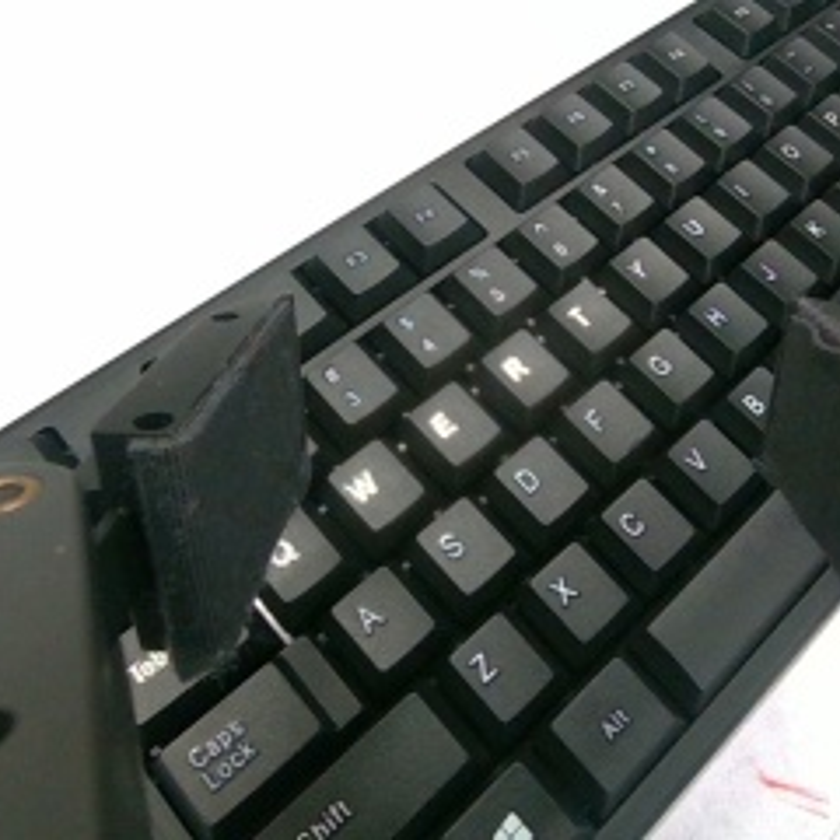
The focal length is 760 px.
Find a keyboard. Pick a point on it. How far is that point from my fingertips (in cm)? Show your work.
Where the fingertips would meet: pixel (520, 386), depth ≈ 10.8 cm
Keyboard: pixel (551, 589), depth ≈ 13.3 cm
Forward = object depth − fingertip depth = 13.3 − 10.8 = 2.5 cm
Right of the fingertips ≈ 0.7 cm
Down from the fingertips ≈ 3.4 cm
Distance = √(forward² + right² + down²) = √(2.5² + 0.7² + 3.4²) = 4.3 cm
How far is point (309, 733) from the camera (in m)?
0.12
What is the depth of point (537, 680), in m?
0.13
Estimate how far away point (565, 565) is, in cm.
13.5
